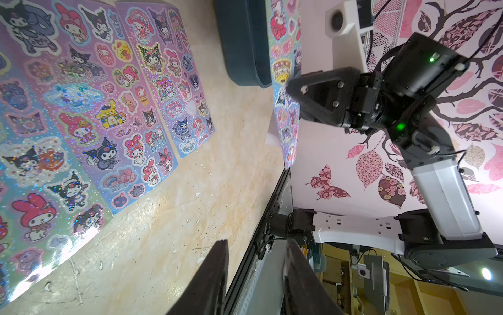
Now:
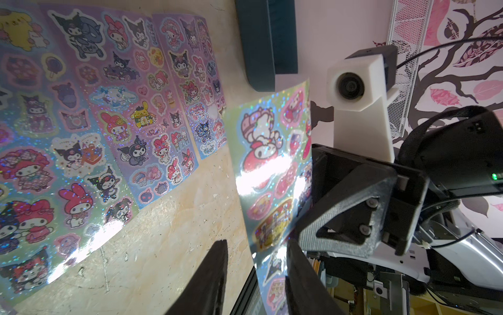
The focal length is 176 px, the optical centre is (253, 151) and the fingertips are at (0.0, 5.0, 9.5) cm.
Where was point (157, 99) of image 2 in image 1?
[126, 97]
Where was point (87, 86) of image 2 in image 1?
[40, 84]
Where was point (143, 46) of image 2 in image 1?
[106, 39]
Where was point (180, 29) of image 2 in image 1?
[149, 20]
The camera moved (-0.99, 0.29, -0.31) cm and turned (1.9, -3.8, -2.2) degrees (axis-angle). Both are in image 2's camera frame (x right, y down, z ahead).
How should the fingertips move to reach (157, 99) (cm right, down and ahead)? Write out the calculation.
Same point in image 1: (126, 97)
Lens distortion: small
With the camera's turn undone = (126, 97) rotated by (-1.9, 3.8, 2.2) degrees = (146, 101)
Disparity in x = 146 - 157 = -11 px
Pixels from centre = 146 - 253 = -107 px
Depth = (focal length × move right - pixels from centre × move ahead) / disparity = (176 × (-0.99) - (-107) × (-0.31)) / (-11) = (-174.24 - 33.17) / (-11) = -207.41 / (-11) = 18.9 cm
Right of the camera ≈ -10.4 cm
Down from the camera ≈ -5.2 cm
From the fingertips = (right, down, depth) - fingertips = (-10.4, -5.2, 18.9) - (0.0, 5.0, 9.5) = (-10.4, -10.2, 9.4) cm
Would closing now pinch that exact spot? no
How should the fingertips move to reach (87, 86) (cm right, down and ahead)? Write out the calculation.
Same point in image 1: (40, 84)
Lens distortion: small
With the camera's turn undone = (40, 84) rotated by (-1.9, 3.8, 2.2) degrees = (71, 88)
Disparity in x = 71 - 87 = -16 px
Pixels from centre = 71 - 253 = -182 px
Depth = (focal length × move right - pixels from centre × move ahead) / disparity = (176 × (-0.99) - (-182) × (-0.31)) / (-16) = (-174.24 - 56.42) / (-16) = -230.66 / (-16) = 14.4 cm
Right of the camera ≈ -13.6 cm
Down from the camera ≈ -5.0 cm
From the fingertips = (right, down, depth) - fingertips = (-13.6, -5.0, 14.4) - (0.0, 5.0, 9.5) = (-13.6, -10.0, 4.9) cm
Would closing now pinch that exact spot? no
